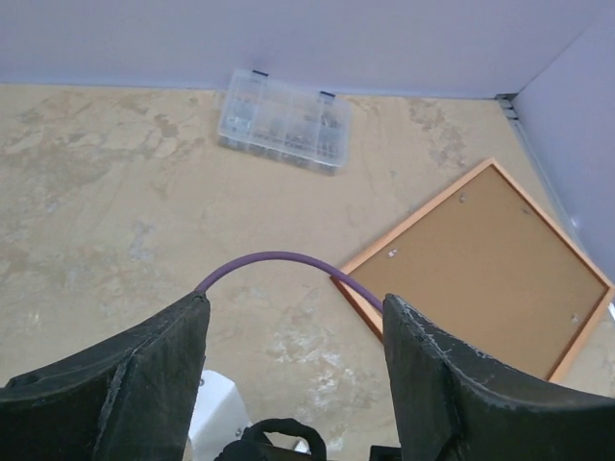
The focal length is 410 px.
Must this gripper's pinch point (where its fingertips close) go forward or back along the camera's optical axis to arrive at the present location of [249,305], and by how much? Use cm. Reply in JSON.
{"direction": "forward", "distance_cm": 39.6}

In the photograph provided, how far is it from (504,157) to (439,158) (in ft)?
0.523

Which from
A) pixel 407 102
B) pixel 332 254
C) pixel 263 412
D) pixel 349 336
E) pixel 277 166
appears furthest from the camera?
pixel 407 102

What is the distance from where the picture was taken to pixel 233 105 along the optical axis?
638 mm

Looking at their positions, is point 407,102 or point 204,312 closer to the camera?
point 204,312

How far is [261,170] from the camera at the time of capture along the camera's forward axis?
64.5 centimetres

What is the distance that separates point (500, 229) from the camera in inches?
28.50

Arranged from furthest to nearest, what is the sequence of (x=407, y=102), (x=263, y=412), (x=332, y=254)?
(x=407, y=102)
(x=332, y=254)
(x=263, y=412)

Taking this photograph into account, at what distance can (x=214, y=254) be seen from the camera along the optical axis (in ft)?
1.846

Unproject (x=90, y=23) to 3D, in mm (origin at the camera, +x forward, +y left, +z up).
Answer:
(554, 288, 275)

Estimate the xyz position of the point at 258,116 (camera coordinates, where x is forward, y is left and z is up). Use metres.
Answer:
(0.642, 0.075, 0.176)

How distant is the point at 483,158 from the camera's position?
2.633 feet

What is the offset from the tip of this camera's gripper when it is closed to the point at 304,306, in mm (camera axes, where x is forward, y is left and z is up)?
(416, 0, -79)

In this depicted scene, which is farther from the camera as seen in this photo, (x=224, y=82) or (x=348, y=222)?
(x=224, y=82)

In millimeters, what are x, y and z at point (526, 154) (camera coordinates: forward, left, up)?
(847, -457, 160)

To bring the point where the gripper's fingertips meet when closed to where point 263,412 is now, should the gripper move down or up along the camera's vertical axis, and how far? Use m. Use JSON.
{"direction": "down", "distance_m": 0.191}

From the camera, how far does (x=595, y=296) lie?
28.24 inches

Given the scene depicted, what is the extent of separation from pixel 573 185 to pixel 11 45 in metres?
1.002

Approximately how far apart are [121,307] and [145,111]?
0.306 m

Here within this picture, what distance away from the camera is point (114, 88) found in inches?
25.16

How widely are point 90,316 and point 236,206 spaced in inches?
9.25

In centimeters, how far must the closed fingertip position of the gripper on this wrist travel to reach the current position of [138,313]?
41.2

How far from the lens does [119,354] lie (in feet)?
0.288

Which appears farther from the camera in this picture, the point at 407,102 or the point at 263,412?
the point at 407,102

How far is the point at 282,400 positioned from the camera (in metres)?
0.501

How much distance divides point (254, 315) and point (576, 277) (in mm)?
585

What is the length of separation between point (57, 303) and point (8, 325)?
0.165ft
